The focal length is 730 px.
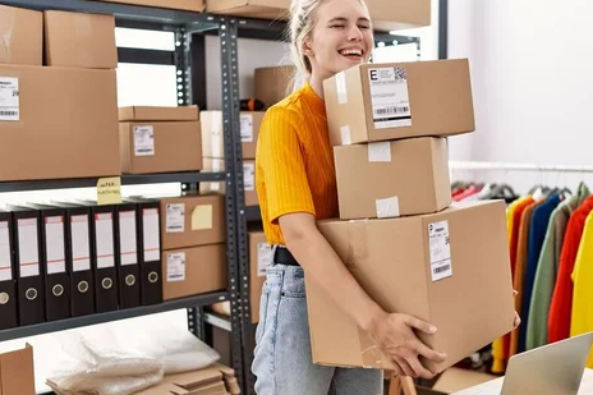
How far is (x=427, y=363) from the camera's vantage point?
4.51ft

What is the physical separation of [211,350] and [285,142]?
51.5 inches

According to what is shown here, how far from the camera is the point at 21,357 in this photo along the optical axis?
2185 millimetres

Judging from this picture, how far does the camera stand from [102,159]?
7.44 ft

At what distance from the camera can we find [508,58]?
139 inches

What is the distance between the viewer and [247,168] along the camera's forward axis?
8.66 ft

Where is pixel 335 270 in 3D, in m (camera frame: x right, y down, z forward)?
(0.08, 0.14, 1.42)

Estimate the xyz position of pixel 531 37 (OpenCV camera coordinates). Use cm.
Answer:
(111, -75, 342)

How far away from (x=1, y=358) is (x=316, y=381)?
1040mm

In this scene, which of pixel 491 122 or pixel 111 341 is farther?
pixel 491 122

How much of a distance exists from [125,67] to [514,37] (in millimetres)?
1852

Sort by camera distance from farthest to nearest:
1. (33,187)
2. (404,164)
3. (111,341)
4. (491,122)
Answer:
1. (491,122)
2. (111,341)
3. (33,187)
4. (404,164)

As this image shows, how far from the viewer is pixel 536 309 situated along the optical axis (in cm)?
287

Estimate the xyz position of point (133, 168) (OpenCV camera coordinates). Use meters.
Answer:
(-0.54, -0.10, 2.44)

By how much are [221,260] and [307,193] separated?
119 centimetres

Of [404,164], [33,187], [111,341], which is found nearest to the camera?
[404,164]

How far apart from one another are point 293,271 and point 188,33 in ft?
4.95

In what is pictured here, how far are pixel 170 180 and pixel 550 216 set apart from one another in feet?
4.94

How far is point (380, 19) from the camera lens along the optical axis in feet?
8.94

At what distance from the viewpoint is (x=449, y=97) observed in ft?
4.80

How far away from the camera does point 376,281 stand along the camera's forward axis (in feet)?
4.66

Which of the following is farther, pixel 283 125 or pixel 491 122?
pixel 491 122

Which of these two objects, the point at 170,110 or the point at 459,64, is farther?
the point at 170,110
